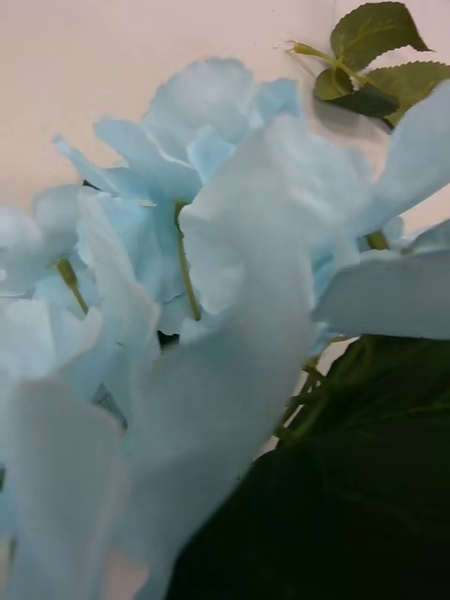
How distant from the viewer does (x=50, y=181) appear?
0.140m

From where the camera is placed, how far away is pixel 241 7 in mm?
182

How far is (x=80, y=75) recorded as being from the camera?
0.149 metres

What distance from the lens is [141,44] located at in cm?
16.0

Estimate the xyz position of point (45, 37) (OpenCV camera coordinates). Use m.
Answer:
(-0.071, -0.105, 0.145)

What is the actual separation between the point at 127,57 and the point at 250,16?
0.072 m

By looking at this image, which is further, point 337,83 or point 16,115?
point 337,83

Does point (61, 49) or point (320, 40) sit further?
point (320, 40)

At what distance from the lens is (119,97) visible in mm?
154

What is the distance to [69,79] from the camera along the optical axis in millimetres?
147

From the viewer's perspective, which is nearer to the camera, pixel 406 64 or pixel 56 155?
pixel 56 155

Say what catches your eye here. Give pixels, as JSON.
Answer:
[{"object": "blue flower", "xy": [216, 308]}]

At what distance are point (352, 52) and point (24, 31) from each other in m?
0.156

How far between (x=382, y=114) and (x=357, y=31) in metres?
0.042

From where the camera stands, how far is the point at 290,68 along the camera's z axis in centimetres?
18.9

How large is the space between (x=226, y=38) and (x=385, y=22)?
8.0 centimetres

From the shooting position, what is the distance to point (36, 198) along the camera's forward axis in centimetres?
13.6

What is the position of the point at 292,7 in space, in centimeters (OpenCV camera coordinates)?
(3.7, -15.7, 19.4)
